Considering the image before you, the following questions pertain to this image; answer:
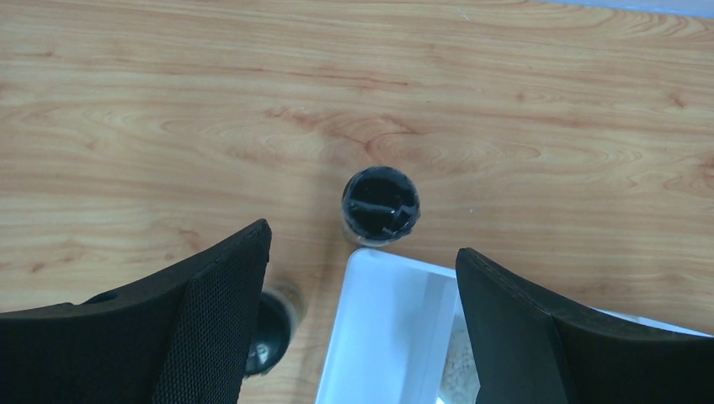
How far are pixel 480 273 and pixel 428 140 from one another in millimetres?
207

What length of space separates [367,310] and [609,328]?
0.224 m

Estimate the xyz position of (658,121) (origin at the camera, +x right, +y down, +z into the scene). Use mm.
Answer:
(268, -76, 326)

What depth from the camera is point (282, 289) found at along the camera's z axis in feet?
0.923

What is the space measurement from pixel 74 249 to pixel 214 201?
0.110 meters

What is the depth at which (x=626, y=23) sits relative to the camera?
1.113 ft

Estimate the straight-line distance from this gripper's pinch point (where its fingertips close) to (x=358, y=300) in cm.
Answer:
14.4

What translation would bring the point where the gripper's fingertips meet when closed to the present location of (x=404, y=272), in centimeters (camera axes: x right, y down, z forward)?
(3.3, 3.4, 13.8)

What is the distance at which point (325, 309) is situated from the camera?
0.281 metres

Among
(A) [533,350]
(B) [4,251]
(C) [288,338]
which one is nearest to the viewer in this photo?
(A) [533,350]

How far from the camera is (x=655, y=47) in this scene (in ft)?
1.107

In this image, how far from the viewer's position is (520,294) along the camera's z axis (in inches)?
3.71

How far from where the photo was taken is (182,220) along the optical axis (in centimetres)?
28.4

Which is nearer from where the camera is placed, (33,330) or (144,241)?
(33,330)

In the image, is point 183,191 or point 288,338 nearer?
point 288,338

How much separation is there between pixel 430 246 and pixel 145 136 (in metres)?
0.248

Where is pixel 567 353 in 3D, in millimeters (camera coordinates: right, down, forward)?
(39, 28, 69)

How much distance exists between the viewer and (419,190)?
0.301m

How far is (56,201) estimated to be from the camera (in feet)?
0.917

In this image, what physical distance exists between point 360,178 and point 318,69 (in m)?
0.162

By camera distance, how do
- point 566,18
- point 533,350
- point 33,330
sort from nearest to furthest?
point 33,330 < point 533,350 < point 566,18

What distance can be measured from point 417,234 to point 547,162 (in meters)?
0.132

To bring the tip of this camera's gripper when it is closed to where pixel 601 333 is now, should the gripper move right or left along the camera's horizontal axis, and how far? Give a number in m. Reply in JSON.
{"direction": "right", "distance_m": 0.042}

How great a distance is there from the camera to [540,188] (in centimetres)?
30.8

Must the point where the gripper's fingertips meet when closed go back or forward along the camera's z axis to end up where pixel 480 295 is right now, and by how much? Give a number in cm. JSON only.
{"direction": "back", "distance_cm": 3.2}

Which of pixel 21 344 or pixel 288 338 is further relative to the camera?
pixel 288 338

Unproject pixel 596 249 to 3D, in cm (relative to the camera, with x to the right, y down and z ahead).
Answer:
(19.7, 3.7, 30.4)
